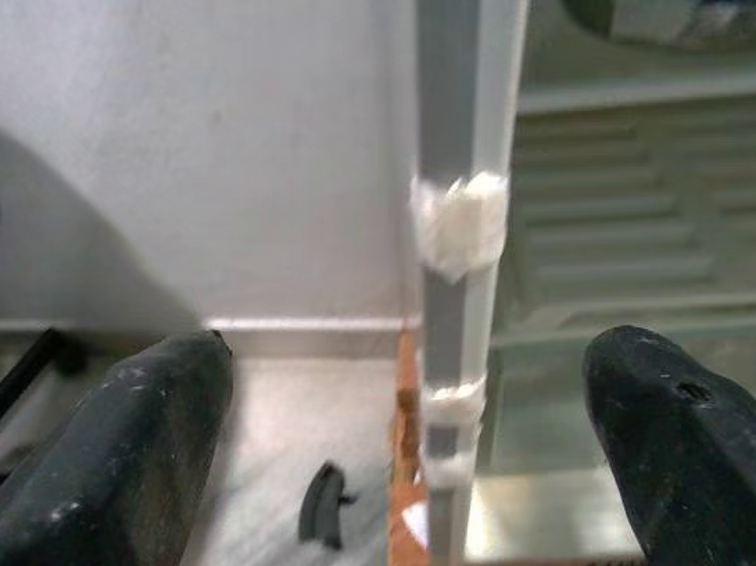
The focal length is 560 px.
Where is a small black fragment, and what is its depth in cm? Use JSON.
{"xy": [322, 502], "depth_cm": 82.8}
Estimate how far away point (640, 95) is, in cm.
26.7
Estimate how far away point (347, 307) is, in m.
0.90
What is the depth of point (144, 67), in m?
0.64
